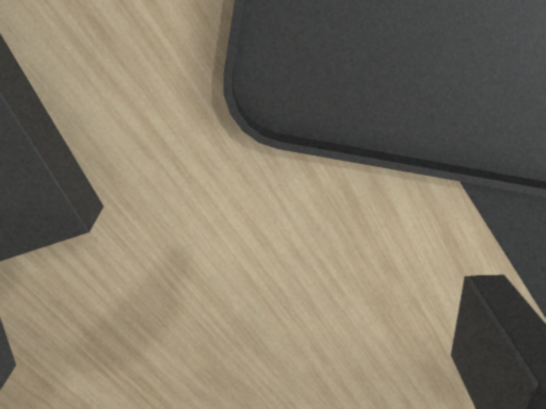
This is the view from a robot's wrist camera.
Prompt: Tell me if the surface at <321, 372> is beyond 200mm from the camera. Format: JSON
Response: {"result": true}

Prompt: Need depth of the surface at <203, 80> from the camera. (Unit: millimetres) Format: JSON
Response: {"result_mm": 268}

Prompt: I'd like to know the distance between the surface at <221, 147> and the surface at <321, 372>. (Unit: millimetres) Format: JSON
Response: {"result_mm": 201}

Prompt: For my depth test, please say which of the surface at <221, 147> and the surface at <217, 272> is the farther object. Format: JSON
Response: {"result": "surface at <217, 272>"}

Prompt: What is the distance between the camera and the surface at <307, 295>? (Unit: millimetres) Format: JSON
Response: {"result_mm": 344}

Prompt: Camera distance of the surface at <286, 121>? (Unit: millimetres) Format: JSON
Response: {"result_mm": 277}

